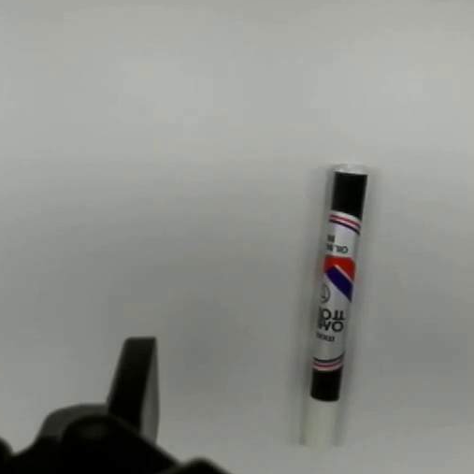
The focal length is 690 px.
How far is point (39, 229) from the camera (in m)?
0.343
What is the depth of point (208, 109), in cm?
33.3
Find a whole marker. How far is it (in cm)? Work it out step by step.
Location: (333, 309)
Edge pixels: (317, 446), (349, 169)
Apparent span = √((349 - 317)² + (446 - 169)²) = 279 px
Physical span ≈ 14.5 cm
Depth = focal length · physical span / apparent span = 690 · 14.5 / 279 = 35.9 cm
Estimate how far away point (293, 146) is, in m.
0.337
